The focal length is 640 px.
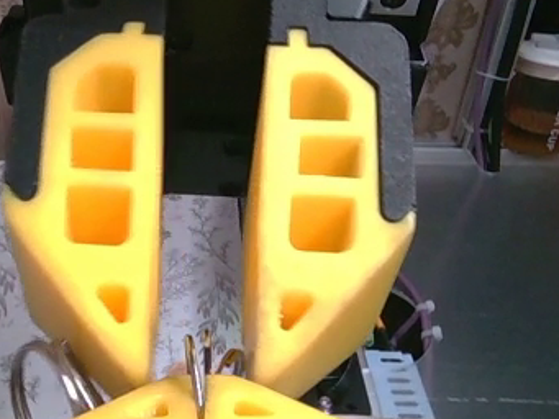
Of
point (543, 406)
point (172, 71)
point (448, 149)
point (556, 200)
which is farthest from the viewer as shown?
point (448, 149)

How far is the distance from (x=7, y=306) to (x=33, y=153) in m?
0.489

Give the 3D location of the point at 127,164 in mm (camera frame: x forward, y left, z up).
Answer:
(112, 27, 8)

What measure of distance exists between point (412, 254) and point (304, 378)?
0.569 m

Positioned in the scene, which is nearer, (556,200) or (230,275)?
(230,275)

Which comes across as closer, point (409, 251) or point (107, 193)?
point (107, 193)

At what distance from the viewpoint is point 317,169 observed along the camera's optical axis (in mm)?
117

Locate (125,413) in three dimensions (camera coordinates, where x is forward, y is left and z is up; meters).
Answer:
(0.078, 0.019, -0.025)

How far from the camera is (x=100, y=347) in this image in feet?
0.313

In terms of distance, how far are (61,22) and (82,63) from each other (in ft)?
0.040

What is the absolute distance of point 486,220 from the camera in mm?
718

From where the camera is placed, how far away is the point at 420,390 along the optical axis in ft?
1.733

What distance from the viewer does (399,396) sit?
1.711 feet

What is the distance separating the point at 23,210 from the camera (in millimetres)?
100

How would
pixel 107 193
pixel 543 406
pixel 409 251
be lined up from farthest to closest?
pixel 409 251 → pixel 543 406 → pixel 107 193

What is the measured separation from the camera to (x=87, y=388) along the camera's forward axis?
103 millimetres

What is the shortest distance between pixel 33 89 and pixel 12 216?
25 mm

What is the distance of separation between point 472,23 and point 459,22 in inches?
0.62

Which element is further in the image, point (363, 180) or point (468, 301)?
point (468, 301)

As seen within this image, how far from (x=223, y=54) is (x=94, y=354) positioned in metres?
0.076

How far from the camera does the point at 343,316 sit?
0.104 meters

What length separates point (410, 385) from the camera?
0.532m

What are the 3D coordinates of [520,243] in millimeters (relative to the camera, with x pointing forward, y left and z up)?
(691, -242, -33)
